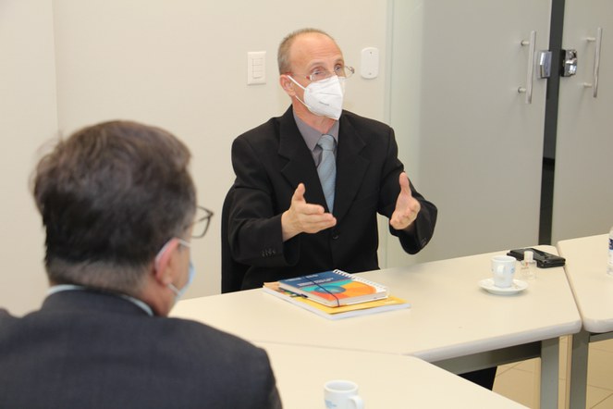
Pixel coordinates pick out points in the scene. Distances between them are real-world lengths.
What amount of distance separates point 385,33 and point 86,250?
124 inches

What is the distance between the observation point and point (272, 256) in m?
2.41

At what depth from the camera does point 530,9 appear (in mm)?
4238

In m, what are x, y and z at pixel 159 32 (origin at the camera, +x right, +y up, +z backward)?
(-0.59, 0.69, -3.41)

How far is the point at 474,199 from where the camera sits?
14.4ft

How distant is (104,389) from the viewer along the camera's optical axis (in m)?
1.06

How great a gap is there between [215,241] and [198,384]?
2.65 meters

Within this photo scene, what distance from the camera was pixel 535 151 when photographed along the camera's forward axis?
14.5ft

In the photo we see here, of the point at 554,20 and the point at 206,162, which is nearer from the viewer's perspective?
the point at 206,162

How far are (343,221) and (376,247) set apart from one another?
0.57 feet

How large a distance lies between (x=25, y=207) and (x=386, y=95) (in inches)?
71.0

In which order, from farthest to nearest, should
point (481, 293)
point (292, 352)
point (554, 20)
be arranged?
point (554, 20) → point (481, 293) → point (292, 352)

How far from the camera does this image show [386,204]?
2.75 meters

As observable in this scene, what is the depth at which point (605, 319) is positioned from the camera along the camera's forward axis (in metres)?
2.10

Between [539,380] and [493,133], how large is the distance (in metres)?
2.26

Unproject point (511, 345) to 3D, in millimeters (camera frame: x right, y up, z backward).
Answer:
(487, -335, -2012)

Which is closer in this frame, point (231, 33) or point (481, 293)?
point (481, 293)

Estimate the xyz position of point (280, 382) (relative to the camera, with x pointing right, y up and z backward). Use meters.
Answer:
(-0.05, -0.36, -1.71)

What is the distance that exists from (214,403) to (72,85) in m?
2.43

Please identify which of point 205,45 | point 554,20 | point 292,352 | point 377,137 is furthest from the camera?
point 554,20

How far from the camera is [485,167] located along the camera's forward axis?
4375mm

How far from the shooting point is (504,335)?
6.52ft

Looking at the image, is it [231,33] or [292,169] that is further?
[231,33]
